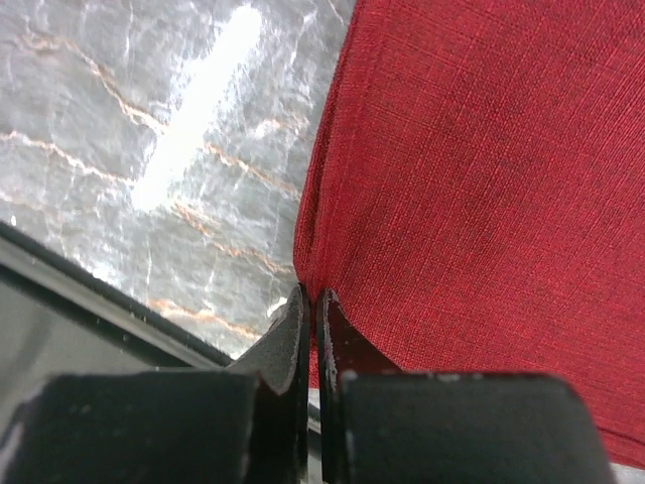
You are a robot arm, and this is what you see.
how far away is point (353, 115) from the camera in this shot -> 12.9 cm.
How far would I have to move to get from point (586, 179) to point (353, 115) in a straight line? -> 8.5 cm.
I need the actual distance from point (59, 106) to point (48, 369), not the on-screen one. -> 11.0 cm.
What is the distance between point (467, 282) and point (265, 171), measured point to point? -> 8.6 cm.
